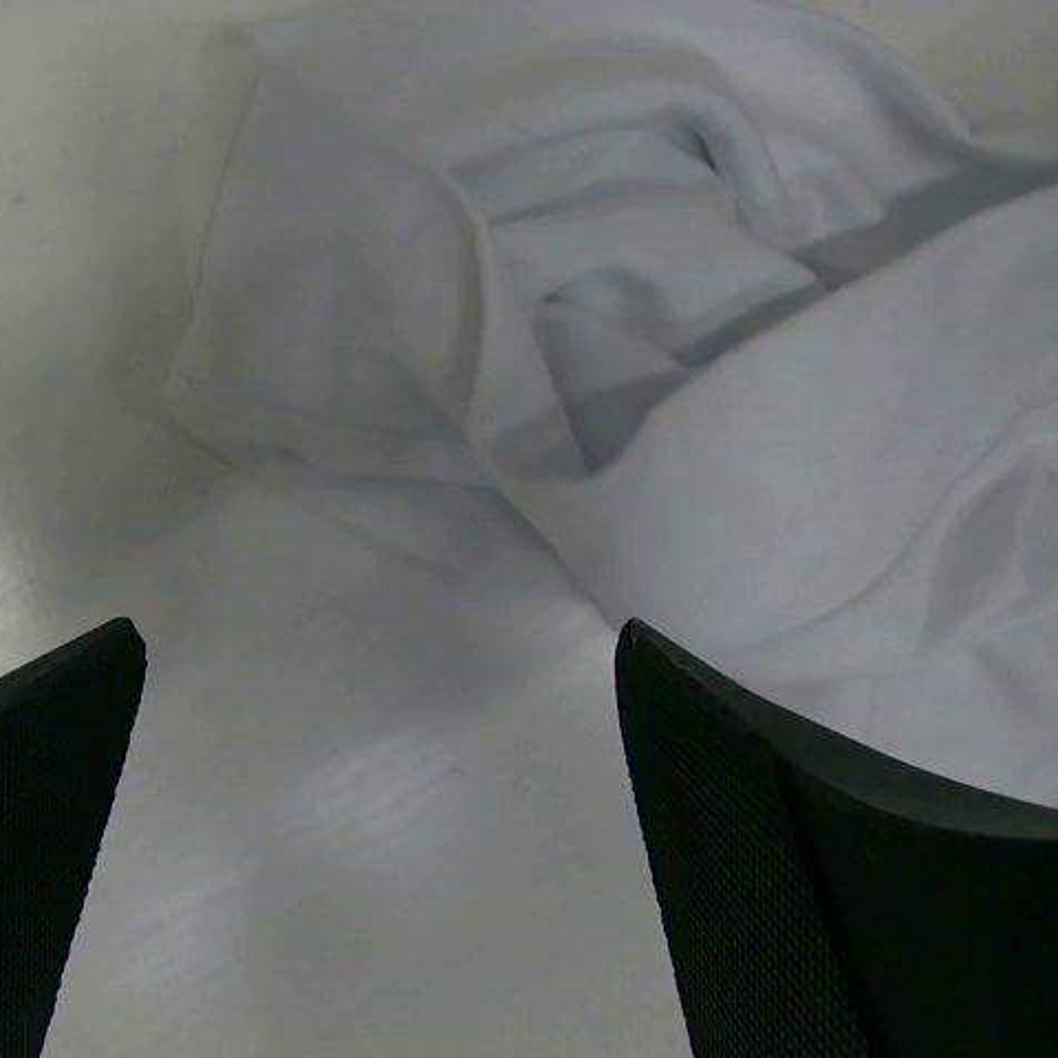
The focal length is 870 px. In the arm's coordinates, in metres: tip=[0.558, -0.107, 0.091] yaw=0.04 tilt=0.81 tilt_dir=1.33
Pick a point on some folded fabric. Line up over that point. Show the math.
Folded fabric: pixel (695, 331)
Where the gripper would land: (306, 573)
Gap right in the picture ~ 0.095 m
Gap up in the picture ~ 0.060 m
Picture right, in the arm's axes = (cos(yaw), sin(yaw)) = (cos(0.04), sin(0.04)) = (0.999, 0.040)
Picture up, in the arm's axes = (-sin(yaw), cos(yaw)) = (-0.040, 0.999)
Move = gap right * picture right + gap up * picture up = 0.095 * (0.999, 0.040) + 0.060 * (-0.040, 0.999) = (0.093, 0.064) m
Goal = tip + move = (0.558, -0.107) + (0.093, 0.064) = (0.651, -0.043) m
Distance to move = sqrt(0.093**2 + 0.064**2) = 0.113 m
Already lined up (within 0.02 m)? 0.113 >= 0.02, so no
